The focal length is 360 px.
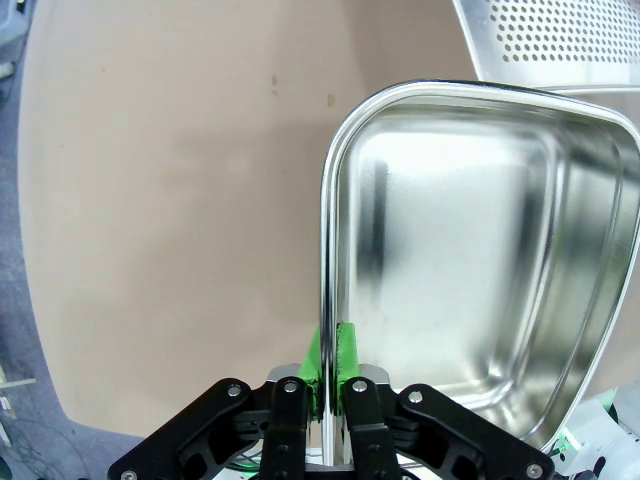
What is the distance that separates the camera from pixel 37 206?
1.075 feet

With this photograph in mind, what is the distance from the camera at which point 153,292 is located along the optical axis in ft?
1.177

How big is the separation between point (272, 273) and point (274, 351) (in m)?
0.089

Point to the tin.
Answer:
(450, 251)

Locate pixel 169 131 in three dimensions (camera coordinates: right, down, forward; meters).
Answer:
(-0.150, -0.113, 0.328)

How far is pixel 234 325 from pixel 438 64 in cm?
35.1

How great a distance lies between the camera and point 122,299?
1.173 feet

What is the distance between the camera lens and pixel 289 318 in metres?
0.375

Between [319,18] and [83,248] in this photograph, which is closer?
[319,18]

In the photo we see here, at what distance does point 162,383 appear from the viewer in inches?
15.01

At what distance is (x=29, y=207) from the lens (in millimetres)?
327

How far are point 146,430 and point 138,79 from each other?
0.424 meters

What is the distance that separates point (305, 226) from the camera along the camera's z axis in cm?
35.7

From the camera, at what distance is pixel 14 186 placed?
3.458 ft

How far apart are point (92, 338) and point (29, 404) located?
1666 millimetres

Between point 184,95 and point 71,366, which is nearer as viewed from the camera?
point 184,95

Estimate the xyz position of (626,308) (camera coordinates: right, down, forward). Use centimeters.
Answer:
(48.5, 10.1, 41.9)

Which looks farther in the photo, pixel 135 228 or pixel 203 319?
pixel 203 319
